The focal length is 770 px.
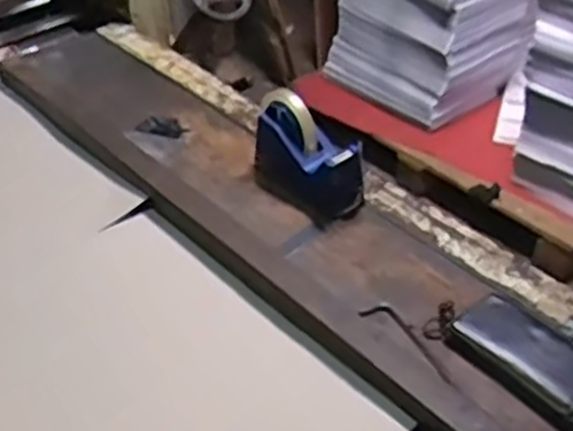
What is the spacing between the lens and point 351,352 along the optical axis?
753 mm

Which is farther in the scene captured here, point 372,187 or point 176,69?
point 176,69

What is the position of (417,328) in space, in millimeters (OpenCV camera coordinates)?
(139, 120, 824)

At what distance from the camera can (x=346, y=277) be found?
2.881 feet

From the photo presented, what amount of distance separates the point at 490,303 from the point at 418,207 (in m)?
0.21

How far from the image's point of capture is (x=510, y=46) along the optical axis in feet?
8.54

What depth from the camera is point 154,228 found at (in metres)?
0.95

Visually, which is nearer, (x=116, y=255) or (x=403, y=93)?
(x=116, y=255)

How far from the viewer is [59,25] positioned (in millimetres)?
1466

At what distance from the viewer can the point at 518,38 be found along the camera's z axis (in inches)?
100.77

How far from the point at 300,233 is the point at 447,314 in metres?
0.21

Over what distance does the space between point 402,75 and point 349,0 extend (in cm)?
32.3

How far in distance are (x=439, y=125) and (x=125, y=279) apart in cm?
194.2

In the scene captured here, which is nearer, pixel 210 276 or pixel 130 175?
pixel 210 276

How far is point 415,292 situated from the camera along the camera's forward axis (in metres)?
0.87

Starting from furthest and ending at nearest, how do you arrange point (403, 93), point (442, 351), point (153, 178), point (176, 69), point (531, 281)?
point (403, 93), point (176, 69), point (153, 178), point (531, 281), point (442, 351)

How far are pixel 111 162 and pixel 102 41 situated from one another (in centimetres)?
45.9

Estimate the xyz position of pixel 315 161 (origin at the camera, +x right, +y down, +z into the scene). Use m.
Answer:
(0.036, -0.068, 0.989)

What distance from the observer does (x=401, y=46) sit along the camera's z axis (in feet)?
8.38

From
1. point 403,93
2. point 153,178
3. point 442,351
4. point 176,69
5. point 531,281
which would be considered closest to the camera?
point 442,351

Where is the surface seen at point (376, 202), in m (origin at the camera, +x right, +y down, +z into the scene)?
(0.117, -0.016, 1.023)

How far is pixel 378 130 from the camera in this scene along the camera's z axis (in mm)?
2815

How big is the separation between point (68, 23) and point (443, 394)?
108.1 cm
